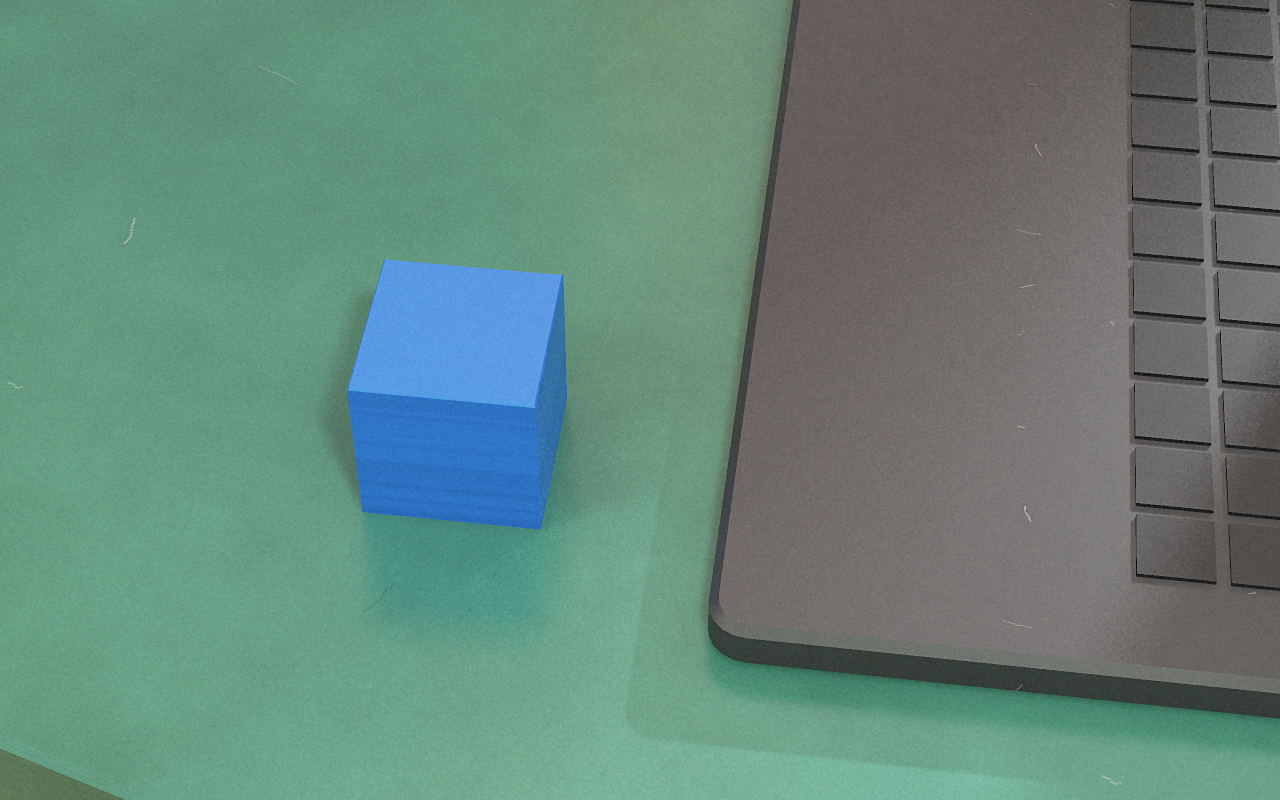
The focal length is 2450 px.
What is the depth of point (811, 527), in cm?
50.7
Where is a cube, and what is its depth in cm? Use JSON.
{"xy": [459, 393], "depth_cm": 49.6}
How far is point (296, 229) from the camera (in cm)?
58.5
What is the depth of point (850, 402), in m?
0.531
